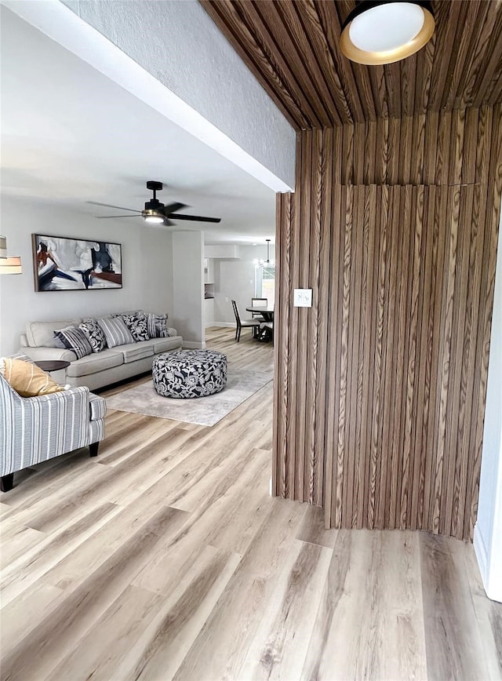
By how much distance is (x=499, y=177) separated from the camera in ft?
7.17

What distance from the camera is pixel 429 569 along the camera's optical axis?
6.89 feet

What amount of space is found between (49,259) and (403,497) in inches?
204

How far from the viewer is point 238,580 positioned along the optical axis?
202cm

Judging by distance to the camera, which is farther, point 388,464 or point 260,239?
point 260,239

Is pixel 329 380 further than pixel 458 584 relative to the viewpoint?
Yes

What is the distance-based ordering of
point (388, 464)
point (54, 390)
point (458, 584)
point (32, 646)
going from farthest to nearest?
point (54, 390)
point (388, 464)
point (458, 584)
point (32, 646)

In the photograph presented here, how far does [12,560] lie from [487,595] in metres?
2.39

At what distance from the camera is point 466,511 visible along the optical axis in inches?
92.7

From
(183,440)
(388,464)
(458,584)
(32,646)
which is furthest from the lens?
(183,440)

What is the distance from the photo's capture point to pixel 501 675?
1.54 metres

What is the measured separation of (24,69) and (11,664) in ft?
8.31

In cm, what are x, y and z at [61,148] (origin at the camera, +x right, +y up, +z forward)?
(-138, 139, 297)

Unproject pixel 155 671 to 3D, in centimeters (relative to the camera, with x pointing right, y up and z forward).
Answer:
(-36, -126, 155)

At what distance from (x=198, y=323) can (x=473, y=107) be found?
6.55 meters

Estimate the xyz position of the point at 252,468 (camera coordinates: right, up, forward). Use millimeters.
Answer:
(9, -1018, 3246)

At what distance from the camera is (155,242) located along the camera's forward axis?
7754 millimetres

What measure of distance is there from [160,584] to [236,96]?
2230 millimetres

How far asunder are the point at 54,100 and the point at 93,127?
1.21ft

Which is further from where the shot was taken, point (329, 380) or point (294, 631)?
point (329, 380)

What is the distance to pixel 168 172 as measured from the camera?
3.63 metres

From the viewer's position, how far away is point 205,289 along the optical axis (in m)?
12.0

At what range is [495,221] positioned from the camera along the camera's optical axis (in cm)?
220
